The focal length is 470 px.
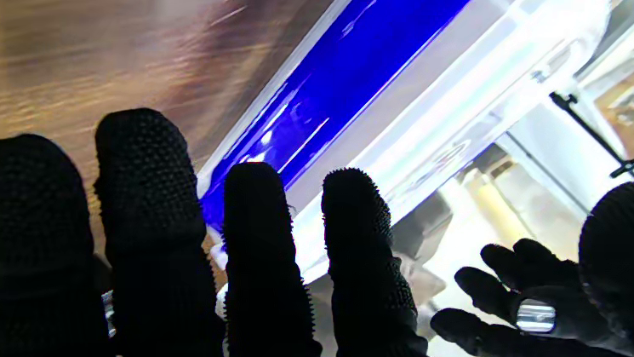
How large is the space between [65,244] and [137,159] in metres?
0.02

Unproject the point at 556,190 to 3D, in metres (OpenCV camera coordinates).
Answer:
(0.510, 0.026, 1.069)

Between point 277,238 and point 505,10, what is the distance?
0.348 feet

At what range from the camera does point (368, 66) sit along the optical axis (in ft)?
0.58

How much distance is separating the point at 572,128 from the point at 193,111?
115.8 centimetres

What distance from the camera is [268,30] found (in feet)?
0.60

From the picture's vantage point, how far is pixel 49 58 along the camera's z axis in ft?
0.40

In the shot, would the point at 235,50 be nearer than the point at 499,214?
Yes

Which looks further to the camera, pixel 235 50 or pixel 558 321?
pixel 558 321

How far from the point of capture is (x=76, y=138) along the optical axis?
0.15 meters

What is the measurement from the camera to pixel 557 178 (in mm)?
1071

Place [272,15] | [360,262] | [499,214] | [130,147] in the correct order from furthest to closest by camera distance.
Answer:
1. [499,214]
2. [272,15]
3. [360,262]
4. [130,147]

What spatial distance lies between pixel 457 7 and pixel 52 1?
0.406 feet

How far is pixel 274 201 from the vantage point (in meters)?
0.12

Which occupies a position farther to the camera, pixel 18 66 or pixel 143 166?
pixel 18 66

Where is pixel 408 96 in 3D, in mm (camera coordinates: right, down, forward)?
(32, -29, 173)

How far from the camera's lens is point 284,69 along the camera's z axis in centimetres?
20.7

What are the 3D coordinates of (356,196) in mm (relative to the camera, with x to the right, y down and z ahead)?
(9, 4, 118)

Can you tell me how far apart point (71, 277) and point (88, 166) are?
0.360 feet

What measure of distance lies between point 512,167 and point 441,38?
96.8 centimetres

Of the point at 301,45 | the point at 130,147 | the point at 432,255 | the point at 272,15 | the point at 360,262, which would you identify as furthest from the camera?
the point at 432,255

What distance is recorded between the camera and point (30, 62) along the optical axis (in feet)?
0.39

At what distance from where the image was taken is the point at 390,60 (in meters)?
0.17
